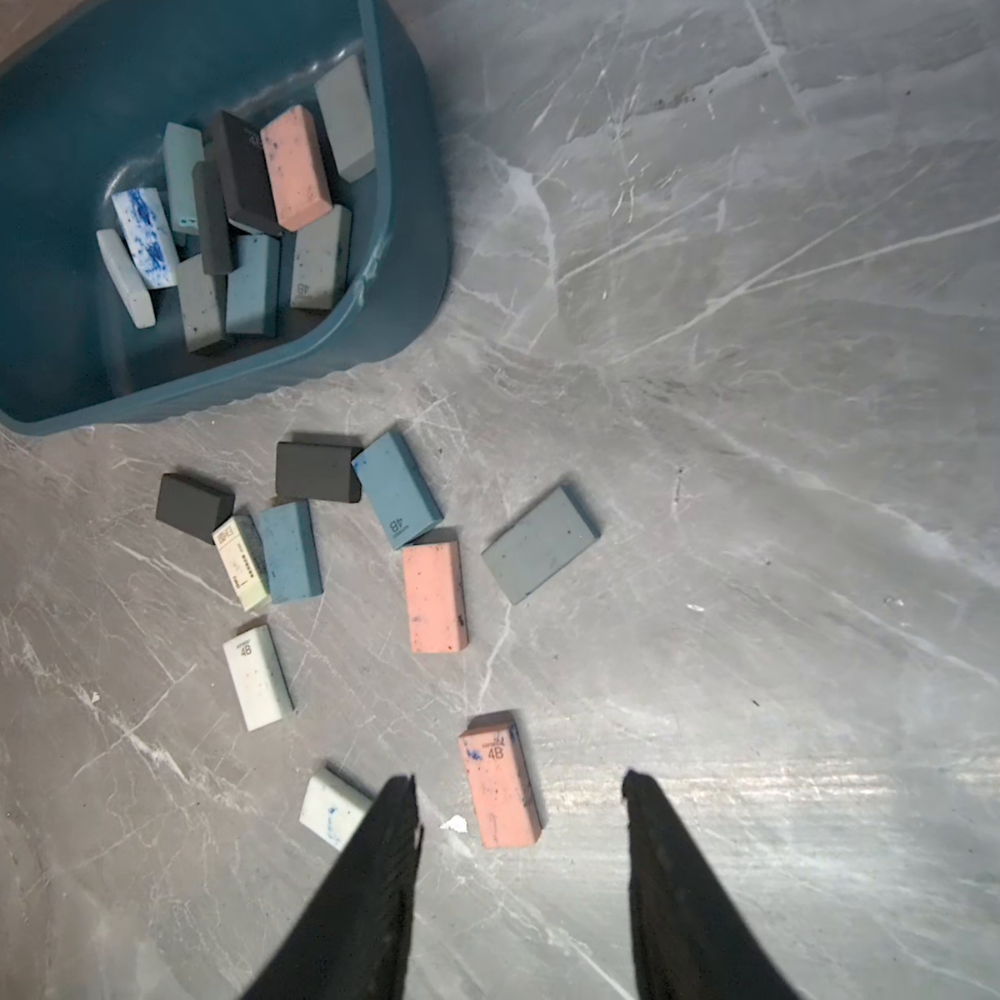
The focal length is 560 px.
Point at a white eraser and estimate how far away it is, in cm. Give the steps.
Location: (332, 809)
Edges: (313, 831), (348, 781)
Apparent size = sqrt((348 - 313)^2 + (831 - 781)^2) = 61 px
Actual size ≈ 2.8 cm
Distance from the camera = focal length * actual size / apparent size = 560 * 2.8 / 61 = 25.7 cm
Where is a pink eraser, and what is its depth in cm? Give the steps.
Location: (502, 792)
Edges: (469, 789), (529, 774)
Apparent size = sqrt((529 - 469)^2 + (789 - 774)^2) = 62 px
Actual size ≈ 2.7 cm
Distance from the camera = focal length * actual size / apparent size = 560 * 2.7 / 62 = 24.4 cm
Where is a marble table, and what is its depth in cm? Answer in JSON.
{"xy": [907, 433], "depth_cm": 18.8}
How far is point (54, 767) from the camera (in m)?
0.358
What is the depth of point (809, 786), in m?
0.200
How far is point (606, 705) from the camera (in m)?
0.227
